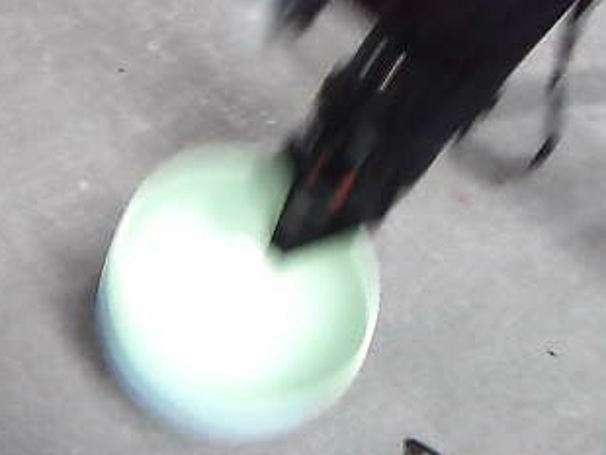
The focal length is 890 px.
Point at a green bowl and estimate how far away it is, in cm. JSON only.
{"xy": [233, 336], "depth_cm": 45.6}
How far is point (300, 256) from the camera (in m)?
0.45
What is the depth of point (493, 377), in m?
0.57
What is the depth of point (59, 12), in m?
0.73
